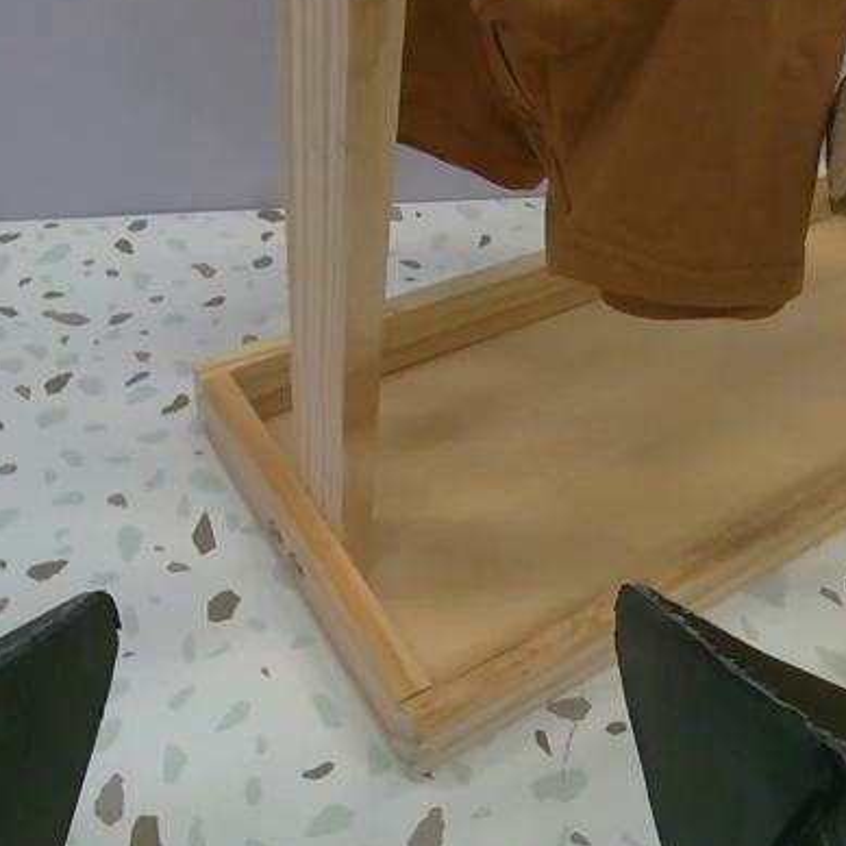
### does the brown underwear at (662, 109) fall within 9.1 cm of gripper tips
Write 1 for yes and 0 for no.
0

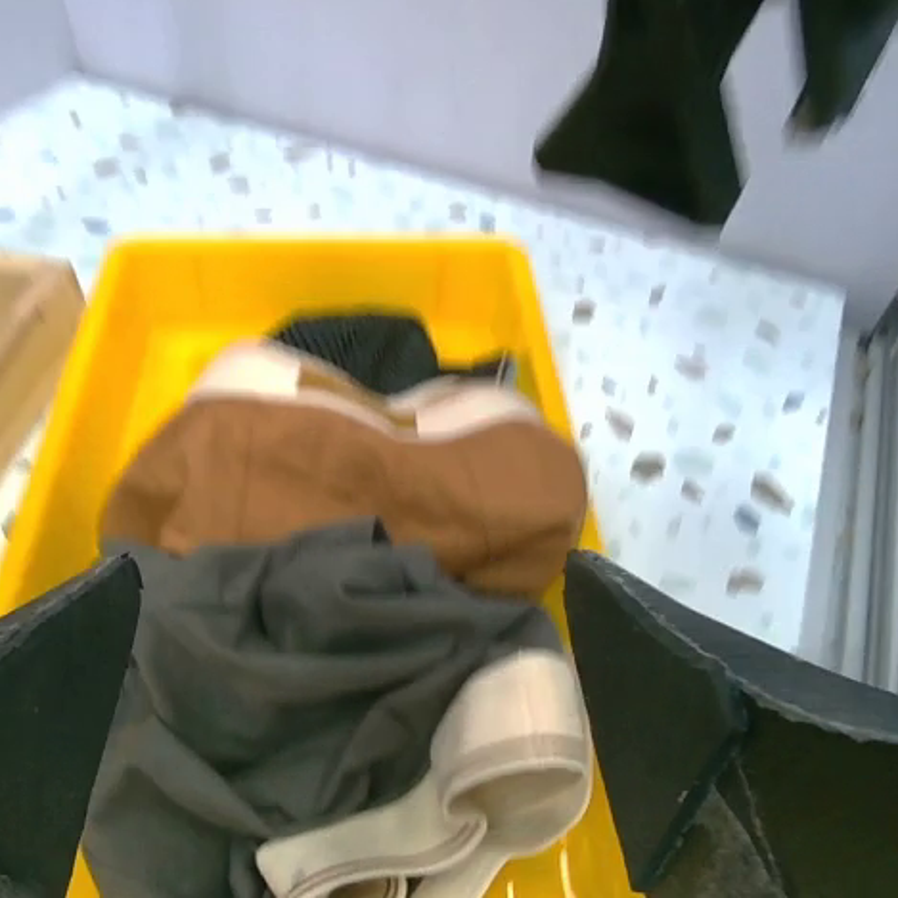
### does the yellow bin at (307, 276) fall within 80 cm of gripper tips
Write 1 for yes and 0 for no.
1

